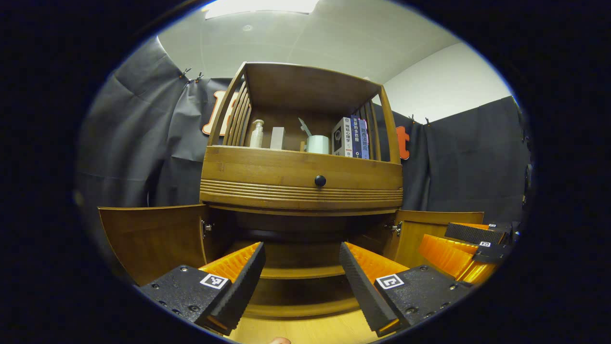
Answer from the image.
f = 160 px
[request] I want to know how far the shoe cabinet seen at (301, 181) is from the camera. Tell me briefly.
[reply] Estimated at 0.316 metres.
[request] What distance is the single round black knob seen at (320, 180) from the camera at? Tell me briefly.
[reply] Depth: 0.319 metres.
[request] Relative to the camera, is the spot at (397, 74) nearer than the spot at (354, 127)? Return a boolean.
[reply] false
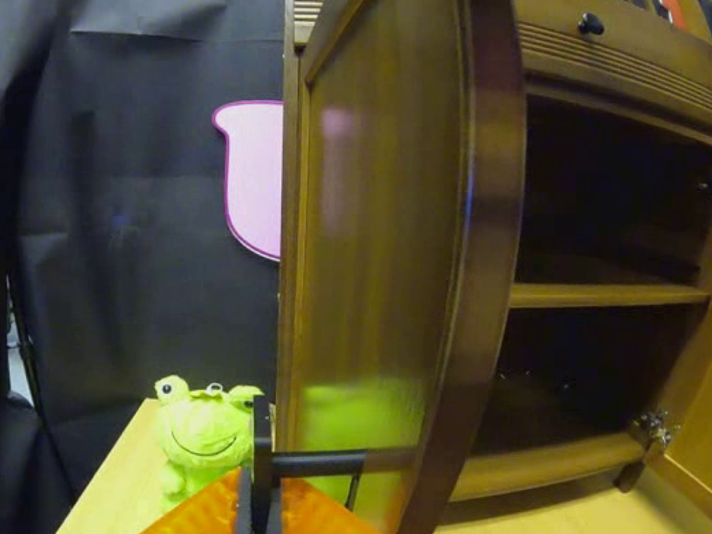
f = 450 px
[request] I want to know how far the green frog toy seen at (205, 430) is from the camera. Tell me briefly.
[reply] Estimated at 0.437 metres.
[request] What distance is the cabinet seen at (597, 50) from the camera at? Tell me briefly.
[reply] Depth: 0.312 metres.
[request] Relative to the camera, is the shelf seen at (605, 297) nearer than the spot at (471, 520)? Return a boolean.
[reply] true
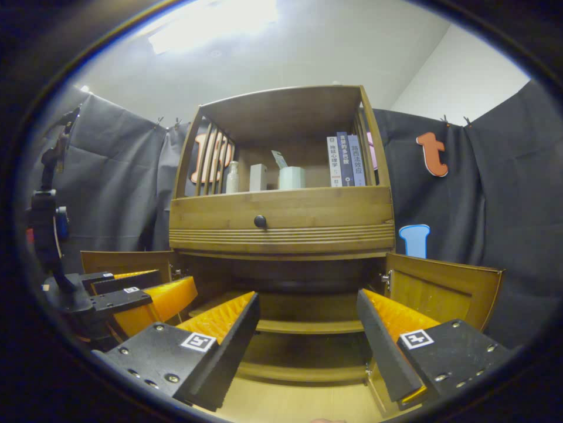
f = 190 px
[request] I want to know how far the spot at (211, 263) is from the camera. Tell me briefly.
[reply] Estimated at 0.559 metres.
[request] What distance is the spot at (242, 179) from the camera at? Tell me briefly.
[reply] Depth: 0.757 metres.
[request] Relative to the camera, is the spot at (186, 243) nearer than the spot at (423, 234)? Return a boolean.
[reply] true
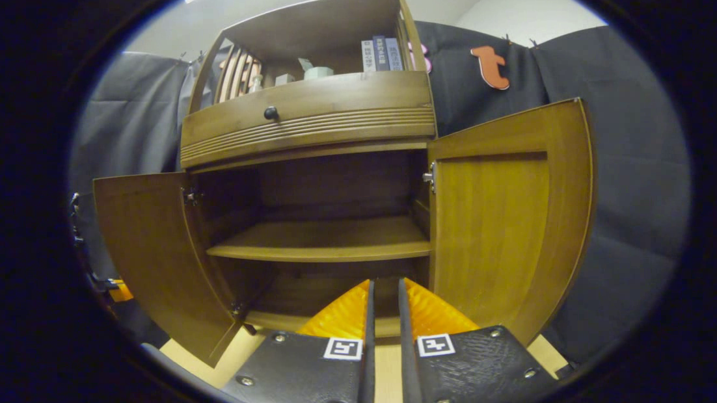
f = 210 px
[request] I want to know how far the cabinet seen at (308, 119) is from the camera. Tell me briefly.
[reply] Estimated at 0.292 metres.
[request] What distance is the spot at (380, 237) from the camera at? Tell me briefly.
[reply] Depth: 0.454 metres.
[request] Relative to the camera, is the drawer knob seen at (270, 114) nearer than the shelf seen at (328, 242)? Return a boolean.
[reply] true
